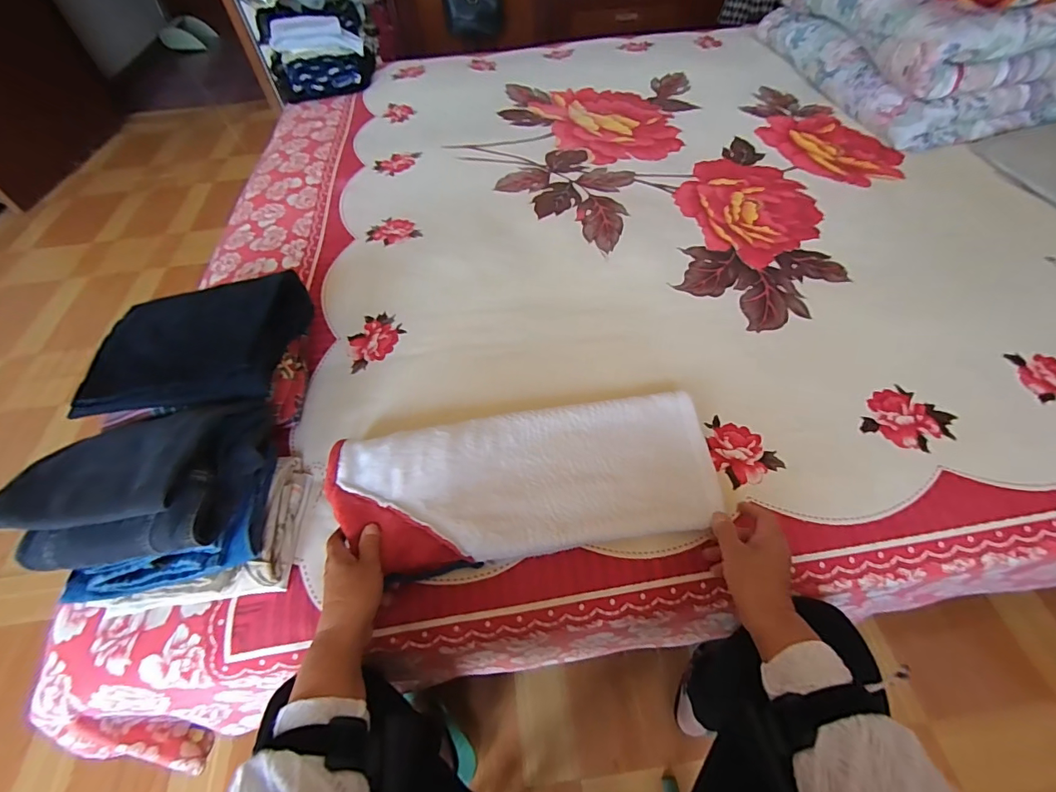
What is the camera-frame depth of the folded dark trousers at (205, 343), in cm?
62.8
